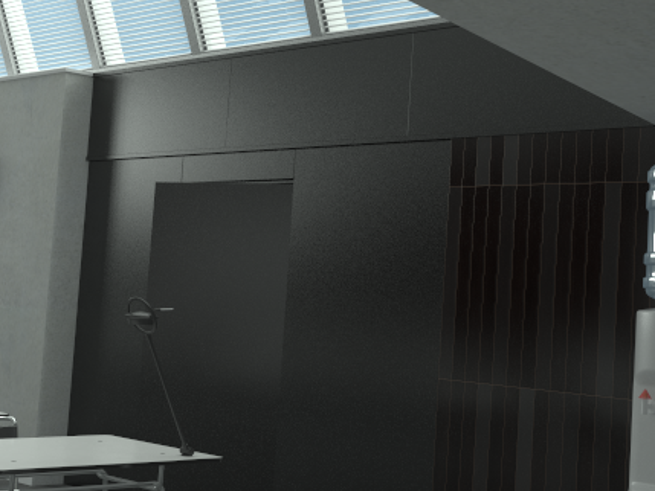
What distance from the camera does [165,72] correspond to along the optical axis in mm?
7836

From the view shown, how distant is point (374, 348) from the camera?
649 centimetres

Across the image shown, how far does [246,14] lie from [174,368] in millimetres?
1955

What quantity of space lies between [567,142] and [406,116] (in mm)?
946

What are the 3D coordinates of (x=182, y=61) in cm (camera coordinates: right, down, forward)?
(-83, -106, 772)

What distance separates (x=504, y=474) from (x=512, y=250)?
0.97 metres

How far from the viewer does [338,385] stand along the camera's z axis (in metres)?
6.66

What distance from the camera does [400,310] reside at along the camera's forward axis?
639 centimetres

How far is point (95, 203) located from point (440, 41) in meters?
2.84

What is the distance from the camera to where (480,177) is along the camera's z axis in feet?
20.0

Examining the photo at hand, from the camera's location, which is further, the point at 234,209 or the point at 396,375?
the point at 234,209

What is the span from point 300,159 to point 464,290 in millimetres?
1325

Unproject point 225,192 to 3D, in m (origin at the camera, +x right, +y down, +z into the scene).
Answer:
(-0.55, -0.28, 7.25)

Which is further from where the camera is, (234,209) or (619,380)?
(234,209)

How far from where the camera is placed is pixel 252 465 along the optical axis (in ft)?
23.2

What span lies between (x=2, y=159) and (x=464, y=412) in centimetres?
398

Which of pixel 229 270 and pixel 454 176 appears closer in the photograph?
pixel 454 176

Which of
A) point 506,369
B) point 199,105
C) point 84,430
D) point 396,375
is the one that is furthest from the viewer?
point 84,430

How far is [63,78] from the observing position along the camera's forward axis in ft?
27.1

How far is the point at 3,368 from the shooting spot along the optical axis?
845 centimetres

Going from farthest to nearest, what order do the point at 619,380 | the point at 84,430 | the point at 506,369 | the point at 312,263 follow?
the point at 84,430
the point at 312,263
the point at 506,369
the point at 619,380

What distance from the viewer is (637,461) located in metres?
4.95

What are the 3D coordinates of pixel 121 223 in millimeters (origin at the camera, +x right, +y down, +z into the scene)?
(-1229, -133, 8047)
